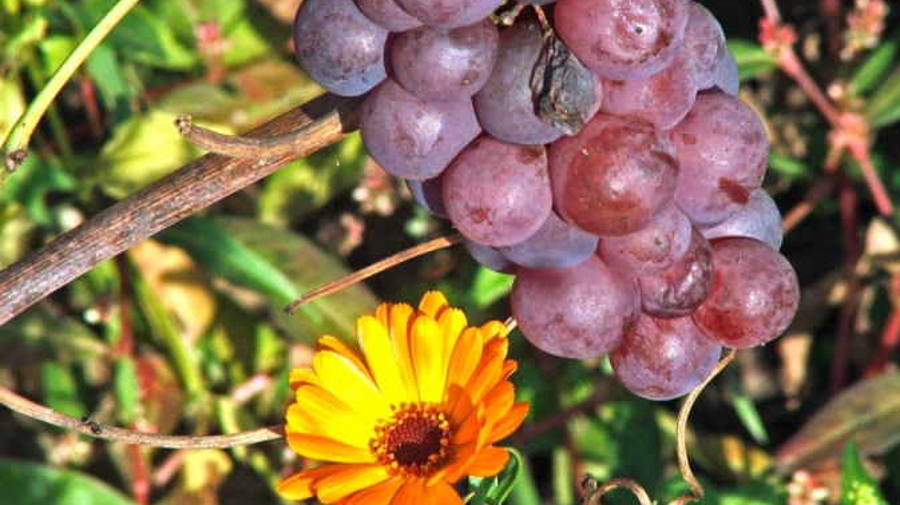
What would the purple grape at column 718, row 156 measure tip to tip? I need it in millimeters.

16mm

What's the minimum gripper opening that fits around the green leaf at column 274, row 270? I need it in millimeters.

14mm

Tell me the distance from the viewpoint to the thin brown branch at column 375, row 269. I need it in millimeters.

222mm

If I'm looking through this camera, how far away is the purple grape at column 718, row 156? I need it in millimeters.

206mm

